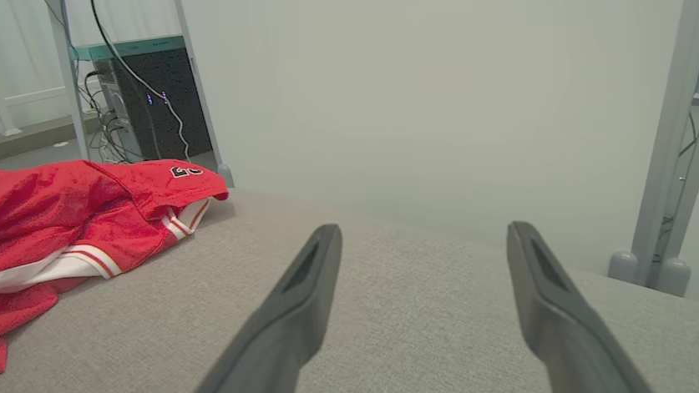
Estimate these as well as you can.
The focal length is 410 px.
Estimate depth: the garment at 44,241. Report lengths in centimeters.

42.0cm.

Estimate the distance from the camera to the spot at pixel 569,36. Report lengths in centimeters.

52.4cm.

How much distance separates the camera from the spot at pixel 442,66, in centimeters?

66.3cm.

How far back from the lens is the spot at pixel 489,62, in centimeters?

61.0cm.

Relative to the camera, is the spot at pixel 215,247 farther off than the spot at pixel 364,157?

No.

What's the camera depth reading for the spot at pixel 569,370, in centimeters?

6.3cm.

